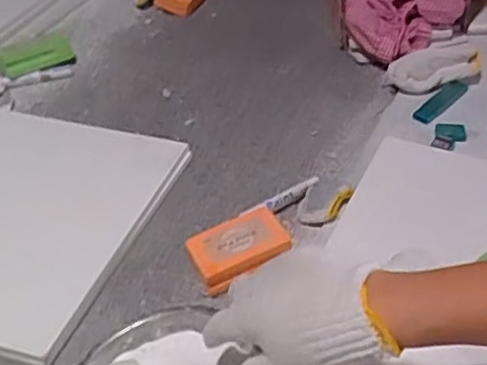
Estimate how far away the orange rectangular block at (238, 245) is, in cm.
67.3
